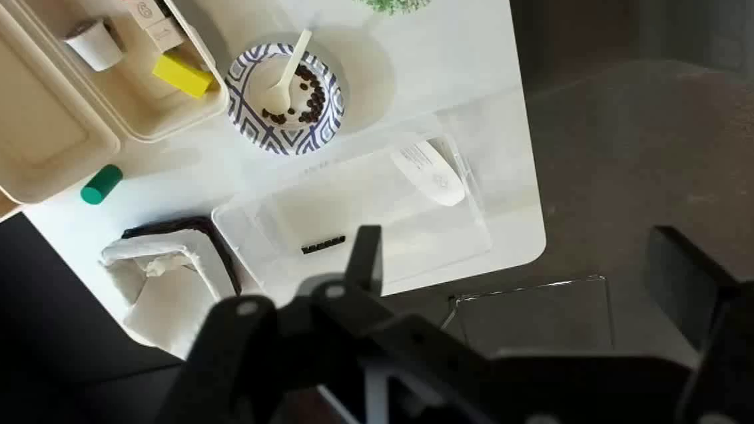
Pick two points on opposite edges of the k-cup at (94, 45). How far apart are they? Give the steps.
Real size ≈ 4.3 cm
Edges: (82, 58), (109, 32)
Apparent size = √((109 − 82)² + (58 − 32)²) = 37 px
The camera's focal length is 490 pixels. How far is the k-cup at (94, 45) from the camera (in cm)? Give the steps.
Distance = focal length × real size ÷ apparent size = 490 × 4.3 ÷ 37 = 56.9 cm
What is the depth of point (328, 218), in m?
0.770
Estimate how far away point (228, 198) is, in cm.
74.1
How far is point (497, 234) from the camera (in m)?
0.810
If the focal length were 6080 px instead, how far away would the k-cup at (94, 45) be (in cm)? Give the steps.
Distance = focal length × real size ÷ apparent size = 6080 × 4.3 ÷ 37 = 706.6 cm
